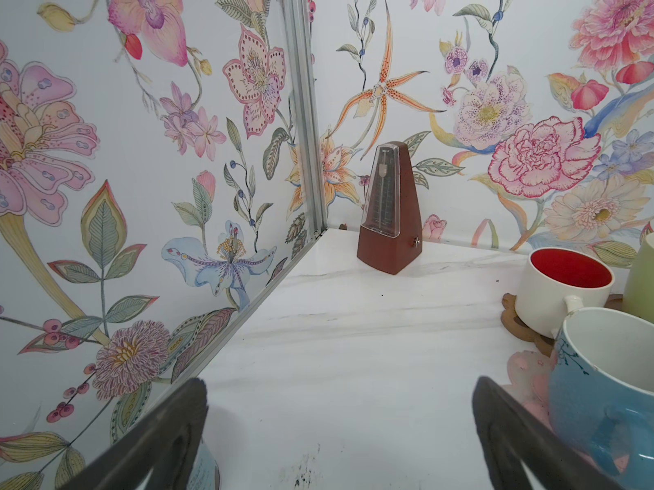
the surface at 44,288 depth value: 27.1 centimetres.
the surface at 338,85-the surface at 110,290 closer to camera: The surface at 110,290.
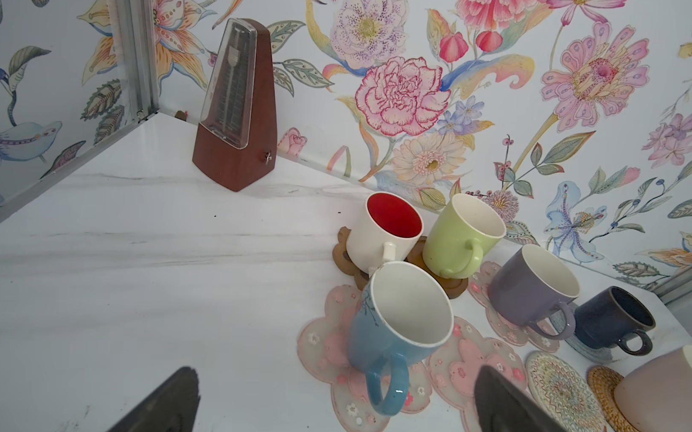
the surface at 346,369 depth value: 30.2 centimetres.
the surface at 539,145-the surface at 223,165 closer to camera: The surface at 223,165.
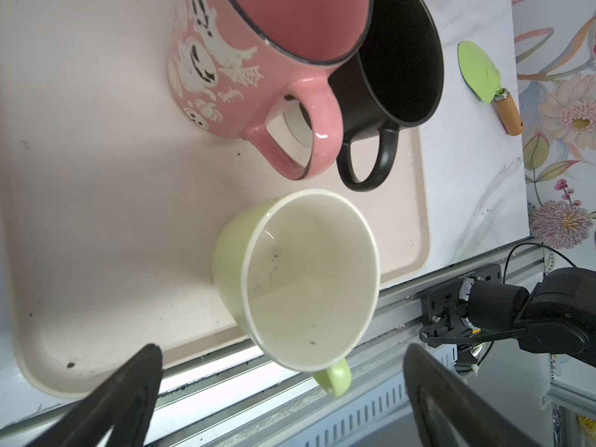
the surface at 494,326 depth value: 33.6 centimetres.
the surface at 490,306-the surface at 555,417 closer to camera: The surface at 490,306.
